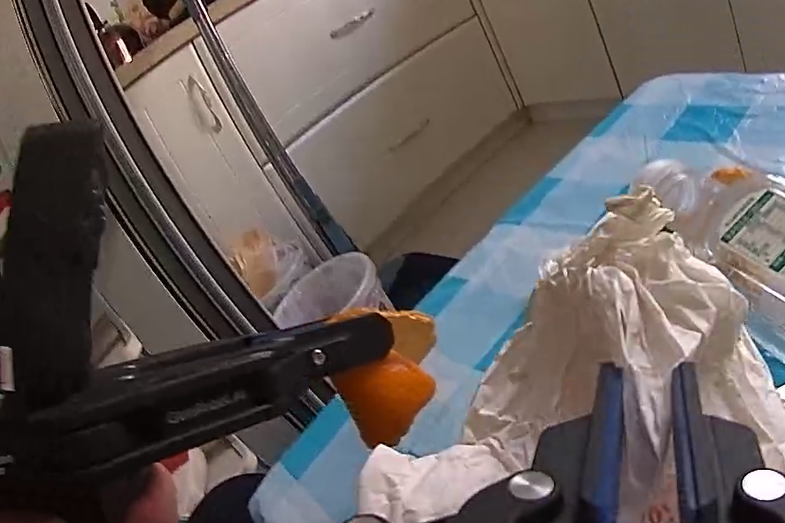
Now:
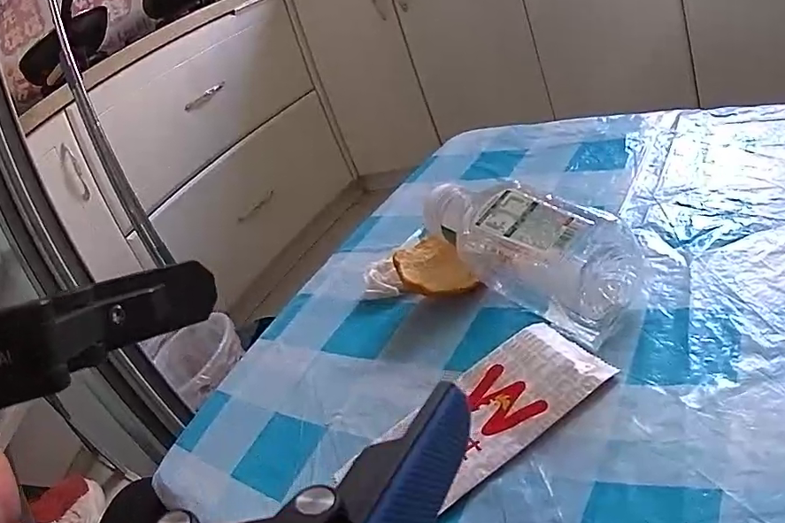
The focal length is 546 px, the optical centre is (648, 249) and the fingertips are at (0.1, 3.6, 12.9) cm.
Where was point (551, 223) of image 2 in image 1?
out of view
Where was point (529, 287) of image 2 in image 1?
[784, 331]
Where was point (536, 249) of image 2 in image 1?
out of view
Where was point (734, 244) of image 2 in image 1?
out of view
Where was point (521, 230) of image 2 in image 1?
out of view
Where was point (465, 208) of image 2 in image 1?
[692, 207]
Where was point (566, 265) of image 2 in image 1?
out of view
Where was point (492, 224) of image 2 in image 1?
[748, 244]
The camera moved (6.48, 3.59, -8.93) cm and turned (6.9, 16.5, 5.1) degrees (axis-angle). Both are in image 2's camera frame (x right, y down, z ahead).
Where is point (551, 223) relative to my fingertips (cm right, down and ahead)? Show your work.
In image 1: out of view, so can't triangulate
Estimated depth ≈ 27.7 cm
Right of the camera = (x - centre x) * depth / focal length = (551 - 648) * 27.7 / 546 = -4.9 cm
Down from the camera = (y - centre y) * depth / focal length = (223 - 249) * 27.7 / 546 = -1.3 cm
From the fingertips = (right, down, depth) - fingertips = (-4.9, -1.3, 27.7) - (0.1, 3.6, 12.9) = (-5.0, -4.9, 14.8) cm
Would closing now pinch that exact spot? no
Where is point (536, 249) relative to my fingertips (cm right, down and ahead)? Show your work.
In image 1: out of view, so can't triangulate
Estimated depth ≈ 26.9 cm
Right of the camera = (x - centre x) * depth / focal length = (536 - 648) * 26.9 / 546 = -5.5 cm
Down from the camera = (y - centre y) * depth / focal length = (249 - 249) * 26.9 / 546 = 0.0 cm
From the fingertips = (right, down, depth) - fingertips = (-5.5, 0.0, 26.9) - (0.1, 3.6, 12.9) = (-5.6, -3.6, 14.0) cm
Would closing now pinch that exact spot? no
